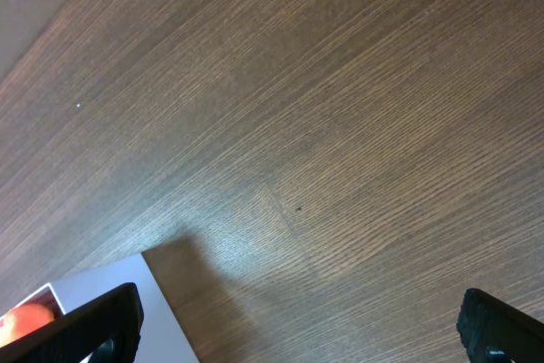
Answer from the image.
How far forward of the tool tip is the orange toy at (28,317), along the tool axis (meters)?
That'd be 0.122 m.
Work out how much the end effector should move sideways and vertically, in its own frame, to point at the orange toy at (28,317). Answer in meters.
Shift 0.229 m left and 0.142 m down.
